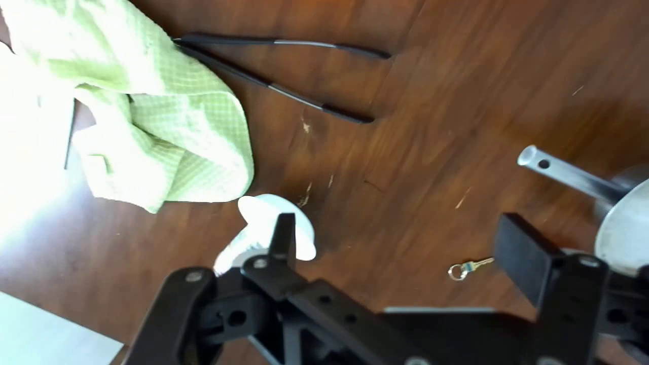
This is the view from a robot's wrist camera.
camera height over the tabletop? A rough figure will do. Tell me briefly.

The lens's height over the tabletop is 50 centimeters.

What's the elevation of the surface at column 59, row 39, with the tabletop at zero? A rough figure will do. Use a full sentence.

Measured up from the tabletop, the surface at column 59, row 39 is at 3 centimeters.

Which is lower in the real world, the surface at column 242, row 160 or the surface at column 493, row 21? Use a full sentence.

Of the surface at column 242, row 160 and the surface at column 493, row 21, the surface at column 493, row 21 is lower.

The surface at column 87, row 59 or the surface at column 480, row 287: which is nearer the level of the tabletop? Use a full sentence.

Of the surface at column 87, row 59 and the surface at column 480, row 287, the surface at column 480, row 287 is lower.

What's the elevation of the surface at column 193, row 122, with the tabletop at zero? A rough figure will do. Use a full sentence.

Measured up from the tabletop, the surface at column 193, row 122 is at 3 centimeters.

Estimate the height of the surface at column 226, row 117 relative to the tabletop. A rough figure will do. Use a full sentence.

Measured up from the tabletop, the surface at column 226, row 117 is at 2 centimeters.

